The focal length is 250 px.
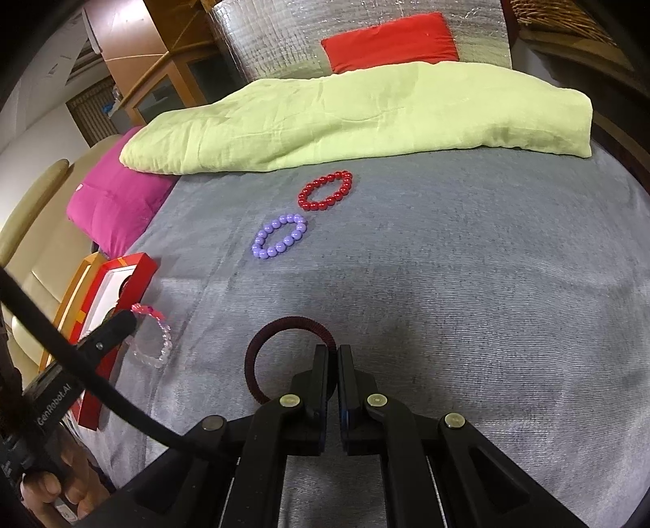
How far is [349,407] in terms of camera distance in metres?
0.07

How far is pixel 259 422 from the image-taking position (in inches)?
2.59

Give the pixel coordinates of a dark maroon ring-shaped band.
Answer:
(280, 325)

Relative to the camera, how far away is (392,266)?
6.93 inches

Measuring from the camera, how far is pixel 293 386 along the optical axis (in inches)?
3.56

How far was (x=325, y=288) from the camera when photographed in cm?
18.4

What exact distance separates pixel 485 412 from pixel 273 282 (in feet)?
0.59

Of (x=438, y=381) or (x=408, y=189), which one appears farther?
(x=408, y=189)

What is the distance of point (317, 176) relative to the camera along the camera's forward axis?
0.29m

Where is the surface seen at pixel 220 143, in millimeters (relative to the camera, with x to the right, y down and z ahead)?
(-171, -223, 319)

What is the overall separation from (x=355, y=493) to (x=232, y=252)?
0.24 meters

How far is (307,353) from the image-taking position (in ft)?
0.52

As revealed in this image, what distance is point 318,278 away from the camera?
191 millimetres

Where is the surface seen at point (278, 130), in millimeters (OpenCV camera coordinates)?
(-72, -218, 297)

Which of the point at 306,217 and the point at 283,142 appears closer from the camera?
the point at 306,217

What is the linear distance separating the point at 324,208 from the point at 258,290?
0.10m

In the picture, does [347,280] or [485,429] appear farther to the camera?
[347,280]

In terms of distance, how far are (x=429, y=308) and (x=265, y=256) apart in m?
0.15
